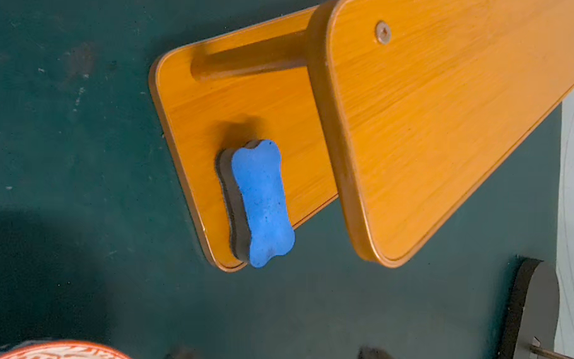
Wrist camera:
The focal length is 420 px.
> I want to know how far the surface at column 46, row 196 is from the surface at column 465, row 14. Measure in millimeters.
About 212 millimeters.
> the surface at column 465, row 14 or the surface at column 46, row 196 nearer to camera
The surface at column 465, row 14 is the nearer one.
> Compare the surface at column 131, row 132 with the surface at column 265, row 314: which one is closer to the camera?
That would be the surface at column 131, row 132.
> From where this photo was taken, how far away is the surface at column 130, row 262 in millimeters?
Estimated at 240 millimeters.
